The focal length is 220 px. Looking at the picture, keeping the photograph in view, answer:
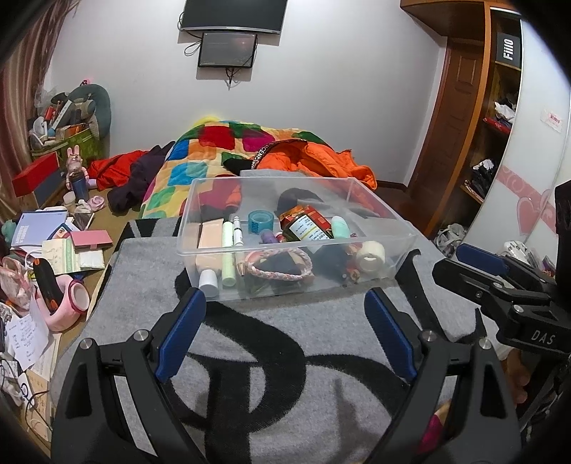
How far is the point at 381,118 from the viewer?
180.2cm

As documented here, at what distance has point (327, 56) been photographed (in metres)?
1.340

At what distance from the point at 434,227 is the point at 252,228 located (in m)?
1.526

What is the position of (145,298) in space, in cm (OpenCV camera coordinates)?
(-14.9, 7.2, 19.0)

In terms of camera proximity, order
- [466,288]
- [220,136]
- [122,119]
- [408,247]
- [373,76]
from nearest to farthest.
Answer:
[466,288], [408,247], [220,136], [122,119], [373,76]

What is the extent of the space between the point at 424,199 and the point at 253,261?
245.3 cm

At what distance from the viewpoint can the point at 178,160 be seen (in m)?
0.685

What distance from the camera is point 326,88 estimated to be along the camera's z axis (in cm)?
153.6

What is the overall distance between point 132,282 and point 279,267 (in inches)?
6.81

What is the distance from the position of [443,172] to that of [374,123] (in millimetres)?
857

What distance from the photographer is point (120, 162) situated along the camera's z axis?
0.872 meters

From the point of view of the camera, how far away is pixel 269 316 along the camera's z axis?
0.204m

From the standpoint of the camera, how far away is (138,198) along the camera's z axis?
0.710 meters

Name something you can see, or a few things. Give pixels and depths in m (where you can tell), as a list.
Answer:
- brown labelled bottle (309,225): 0.256 m
- teal tape roll (261,221): 0.326 m
- patchwork quilt (200,157): 0.709 m
- white tape roll (370,253): 0.224 m
- green tube (228,257): 0.177 m
- pink braided cord (282,266)

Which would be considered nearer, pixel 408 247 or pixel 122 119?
pixel 408 247

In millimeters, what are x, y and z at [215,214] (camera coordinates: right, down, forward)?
(-106, -25, 318)

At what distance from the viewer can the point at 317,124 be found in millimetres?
1744

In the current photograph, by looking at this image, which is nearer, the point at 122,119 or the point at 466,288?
the point at 466,288
